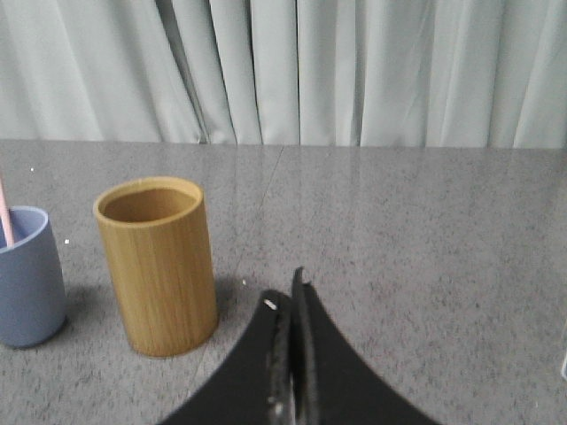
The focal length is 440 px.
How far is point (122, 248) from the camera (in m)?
0.312
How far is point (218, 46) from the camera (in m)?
0.741
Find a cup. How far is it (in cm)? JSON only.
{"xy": [168, 266], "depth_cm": 32.0}
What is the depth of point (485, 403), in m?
0.317
